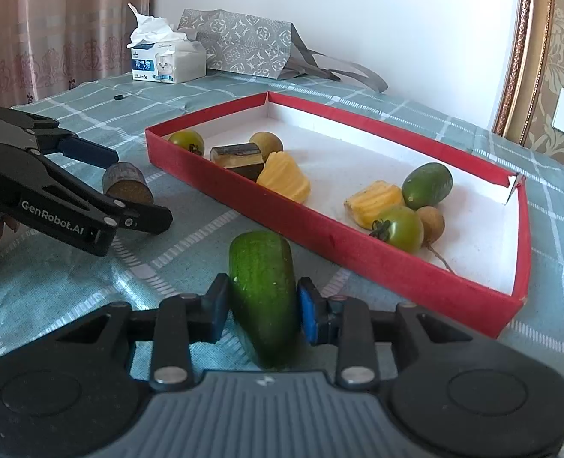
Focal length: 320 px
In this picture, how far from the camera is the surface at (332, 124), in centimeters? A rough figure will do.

Approximately 35 centimeters.

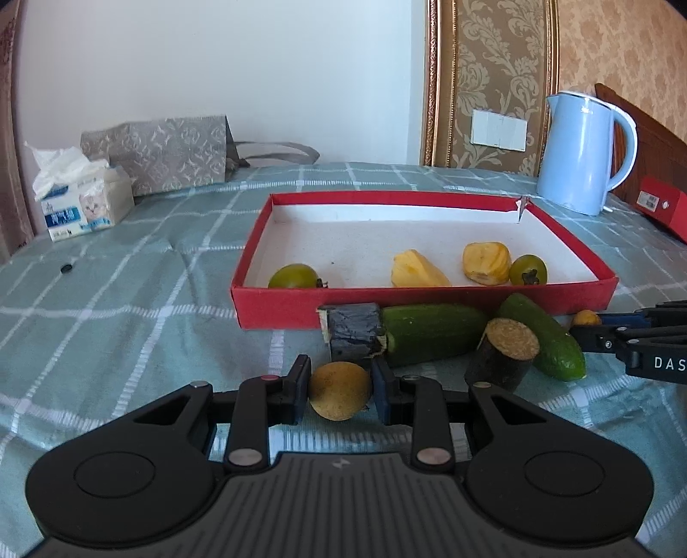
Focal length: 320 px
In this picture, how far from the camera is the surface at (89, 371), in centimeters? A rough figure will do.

Approximately 16 centimeters.

